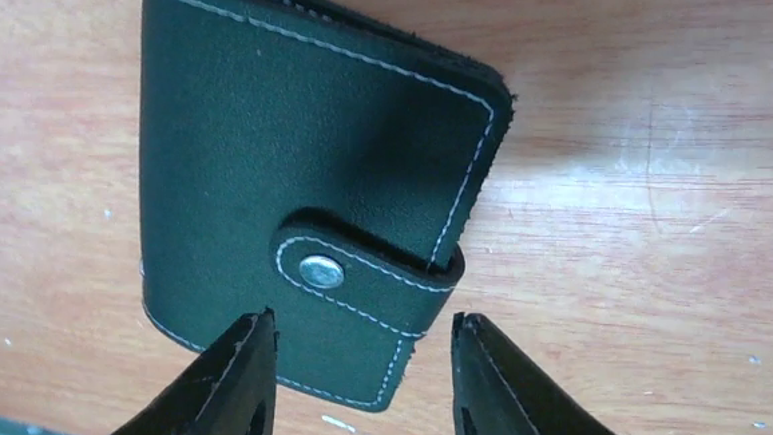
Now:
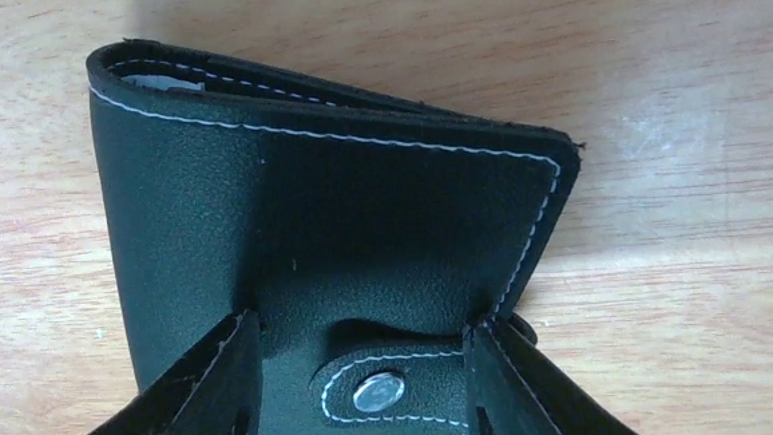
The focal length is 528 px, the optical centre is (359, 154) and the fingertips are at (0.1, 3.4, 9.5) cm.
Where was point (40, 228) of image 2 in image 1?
[74, 107]
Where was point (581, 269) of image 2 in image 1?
[523, 202]
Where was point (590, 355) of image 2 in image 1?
[524, 285]
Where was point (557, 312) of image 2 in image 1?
[499, 240]
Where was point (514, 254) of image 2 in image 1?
[453, 187]
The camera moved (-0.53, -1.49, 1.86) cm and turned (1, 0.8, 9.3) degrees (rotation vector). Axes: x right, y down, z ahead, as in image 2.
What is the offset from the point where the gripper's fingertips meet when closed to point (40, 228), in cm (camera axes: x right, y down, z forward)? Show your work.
In image 1: (74, 107)
Lens distortion: small
Corrected for the turn = (74, 107) rotated by (-1, -0.8, -9.3) degrees = (61, 163)
Parallax in y = 163 - 228 = -65 px
Pixels from centre = 163 - 154 = 9 px
Depth = (focal length * move down - pixels from centre * move ahead) / parallax = (528 * (-1.49) - 9 * 1.86) / (-65) = (-786.72 - 16.74) / (-65) = -803.46 / (-65) = 12.4 cm
Right of the camera = (x - centre x) * depth / focal length = (40 - 359) * 12.4 / 528 = -7.5 cm
Down from the camera = (y - centre y) * depth / focal length = (228 - 154) * 12.4 / 528 = 1.7 cm
Offset = (right, down, depth) - fingertips = (-7.5, 1.7, 12.4) - (0.1, 3.4, 9.5) = (-7.6, -1.7, 2.9) cm
Is that point where the fingertips would close? no
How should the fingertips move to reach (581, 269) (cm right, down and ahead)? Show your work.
In image 1: (523, 202)
Lens distortion: small
Corrected for the turn = (523, 202) rotated by (-1, -0.8, -9.3) degrees = (522, 185)
Parallax in y = 185 - 269 = -84 px
Pixels from centre = 185 - 154 = 31 px
Depth = (focal length * move down - pixels from centre * move ahead) / parallax = (528 * (-1.49) - 31 * 1.86) / (-84) = (-786.72 - 57.66) / (-84) = -844.38 / (-84) = 10.1 cm
Right of the camera = (x - centre x) * depth / focal length = (581 - 359) * 10.1 / 528 = 4.2 cm
Down from the camera = (y - centre y) * depth / focal length = (269 - 154) * 10.1 / 528 = 2.2 cm
Offset = (right, down, depth) - fingertips = (4.2, 2.2, 10.1) - (0.1, 3.4, 9.5) = (4.1, -1.2, 0.6) cm
Is that point where the fingertips would close? maybe
